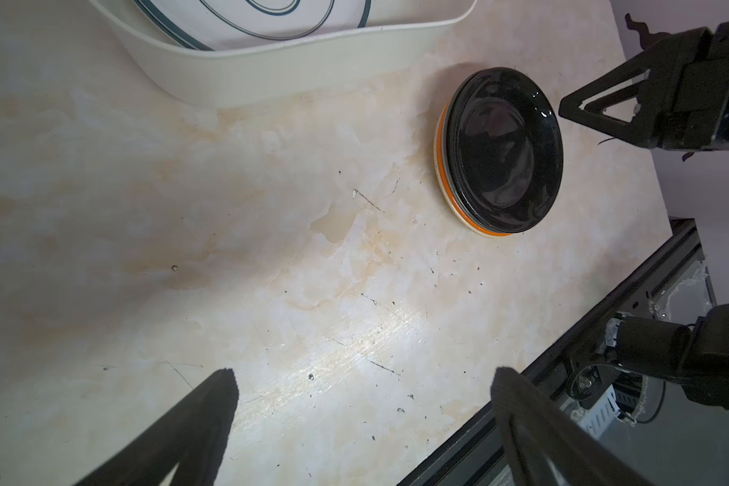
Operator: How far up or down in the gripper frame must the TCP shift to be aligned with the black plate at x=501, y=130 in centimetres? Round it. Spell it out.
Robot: Five centimetres up
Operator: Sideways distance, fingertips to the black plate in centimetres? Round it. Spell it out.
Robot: Fifteen centimetres right
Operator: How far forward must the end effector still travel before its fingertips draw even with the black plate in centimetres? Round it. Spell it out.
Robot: Twenty-three centimetres
